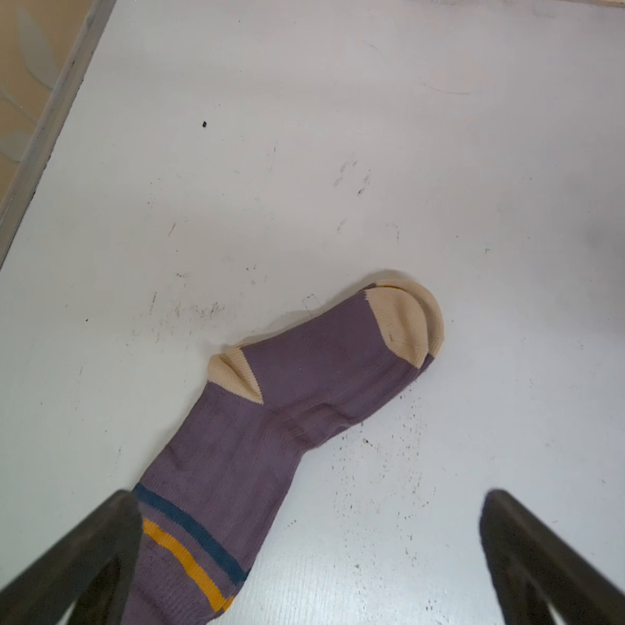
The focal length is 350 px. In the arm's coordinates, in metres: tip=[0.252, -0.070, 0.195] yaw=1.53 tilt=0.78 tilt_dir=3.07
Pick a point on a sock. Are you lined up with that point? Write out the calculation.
Sock: at (290, 389)
Spot straight below the gripper: (302, 461)
Error right in the image ≈ -0.009 m
Error up in the image ≈ 0.051 m
Image right, in the arm's axes = (cos(yaw), sin(yaw)) = (cos(1.53), sin(1.53)) = (0.041, 0.999)
Image up, in the arm's axes = (-sin(yaw), cos(yaw)) = (-0.999, 0.041)
Move = error right × image right + error up × image up = -0.009 × (0.041, 0.999) + 0.051 × (-0.999, 0.041) = (-0.051, -0.007) m
New position = tip + move = (0.252, -0.070) + (-0.051, -0.007) = (0.201, -0.077) m
Distance to move = √((-0.051)² + (-0.007)²) = 0.051 m
Lined up (within 0.02 m)? 0.051 ≥ 0.02, so no
